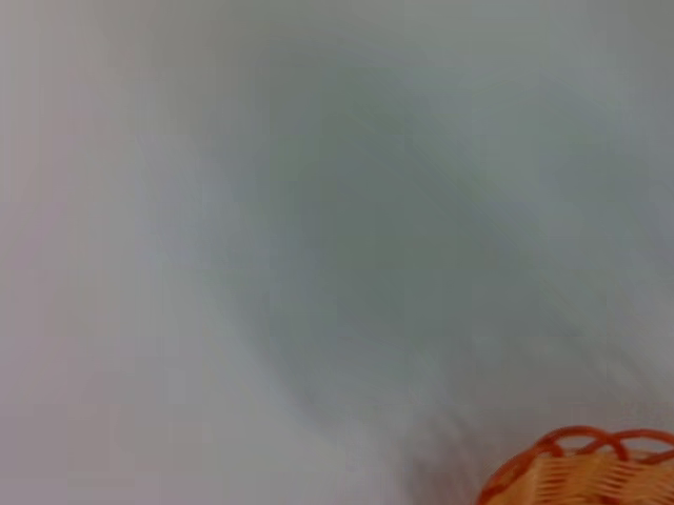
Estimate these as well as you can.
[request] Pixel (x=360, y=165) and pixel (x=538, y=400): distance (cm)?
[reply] 13.7 centimetres.
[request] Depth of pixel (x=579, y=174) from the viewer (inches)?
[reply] 13.5 inches.
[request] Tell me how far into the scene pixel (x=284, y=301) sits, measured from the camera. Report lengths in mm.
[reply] 283 millimetres.
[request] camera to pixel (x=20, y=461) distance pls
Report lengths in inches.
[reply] 9.4 inches.
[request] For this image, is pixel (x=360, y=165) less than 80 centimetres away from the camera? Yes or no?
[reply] Yes.
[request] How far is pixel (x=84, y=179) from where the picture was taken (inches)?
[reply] 11.1 inches.
